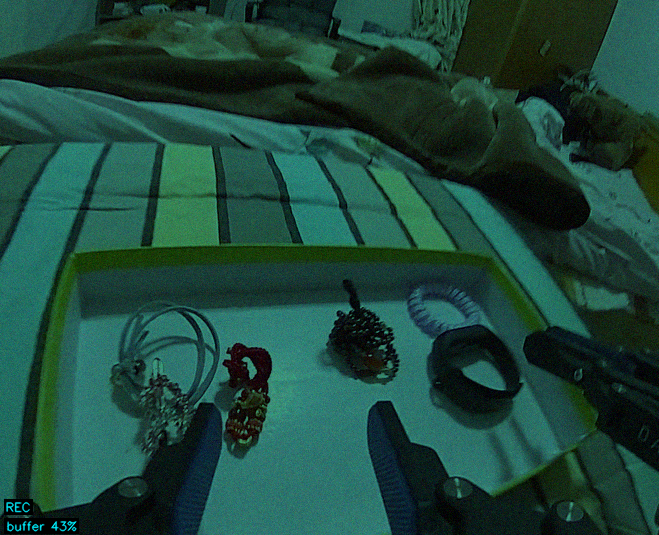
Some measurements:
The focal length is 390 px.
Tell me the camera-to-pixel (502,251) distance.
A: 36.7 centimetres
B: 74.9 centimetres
A

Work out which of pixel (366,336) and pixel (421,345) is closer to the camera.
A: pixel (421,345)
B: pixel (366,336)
B

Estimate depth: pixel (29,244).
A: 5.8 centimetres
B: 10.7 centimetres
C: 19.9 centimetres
C

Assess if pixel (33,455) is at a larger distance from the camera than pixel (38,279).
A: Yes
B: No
B

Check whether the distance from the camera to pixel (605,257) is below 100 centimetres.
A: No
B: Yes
B

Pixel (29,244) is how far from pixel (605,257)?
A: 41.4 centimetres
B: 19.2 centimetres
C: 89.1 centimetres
C

